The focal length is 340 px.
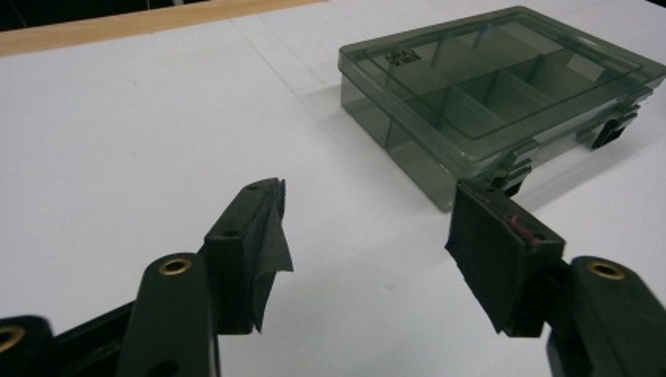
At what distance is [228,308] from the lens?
0.245 feet

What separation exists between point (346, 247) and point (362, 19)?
0.297 meters

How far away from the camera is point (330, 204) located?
0.210 metres

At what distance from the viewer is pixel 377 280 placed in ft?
0.586

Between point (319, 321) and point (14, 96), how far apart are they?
0.288 m

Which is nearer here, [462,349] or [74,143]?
[462,349]

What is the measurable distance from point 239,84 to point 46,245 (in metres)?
0.177

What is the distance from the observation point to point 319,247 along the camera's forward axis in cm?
19.0

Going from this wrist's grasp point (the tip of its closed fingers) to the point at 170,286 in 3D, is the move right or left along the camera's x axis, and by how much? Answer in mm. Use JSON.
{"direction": "left", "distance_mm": 39}

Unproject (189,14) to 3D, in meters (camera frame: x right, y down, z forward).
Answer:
(-0.175, -0.211, 0.410)

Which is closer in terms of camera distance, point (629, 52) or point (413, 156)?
point (413, 156)

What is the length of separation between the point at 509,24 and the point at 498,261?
304mm

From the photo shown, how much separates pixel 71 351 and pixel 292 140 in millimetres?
198

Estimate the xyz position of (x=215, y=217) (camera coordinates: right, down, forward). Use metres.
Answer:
(-0.069, 0.017, 0.199)

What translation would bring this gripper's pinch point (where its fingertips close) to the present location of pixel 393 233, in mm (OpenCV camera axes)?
(25, 18, 85)

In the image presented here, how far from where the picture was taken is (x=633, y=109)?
237 mm

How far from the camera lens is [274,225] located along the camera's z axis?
93 millimetres

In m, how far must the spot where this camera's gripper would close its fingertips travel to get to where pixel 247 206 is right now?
0.042

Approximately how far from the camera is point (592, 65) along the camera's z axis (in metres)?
0.269

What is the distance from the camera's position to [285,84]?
11.48 inches

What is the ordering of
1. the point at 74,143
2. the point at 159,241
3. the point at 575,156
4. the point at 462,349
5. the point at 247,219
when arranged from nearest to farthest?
1. the point at 247,219
2. the point at 462,349
3. the point at 159,241
4. the point at 74,143
5. the point at 575,156

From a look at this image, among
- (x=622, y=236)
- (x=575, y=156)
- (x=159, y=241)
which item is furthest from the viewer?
(x=575, y=156)

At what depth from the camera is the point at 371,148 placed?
245mm

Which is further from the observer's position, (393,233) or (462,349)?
(393,233)

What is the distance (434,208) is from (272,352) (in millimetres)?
125

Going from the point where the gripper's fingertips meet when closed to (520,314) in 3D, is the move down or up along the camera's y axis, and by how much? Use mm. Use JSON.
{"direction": "down", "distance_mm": 20}

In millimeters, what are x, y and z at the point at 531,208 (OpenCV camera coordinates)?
(127, 12, 217)
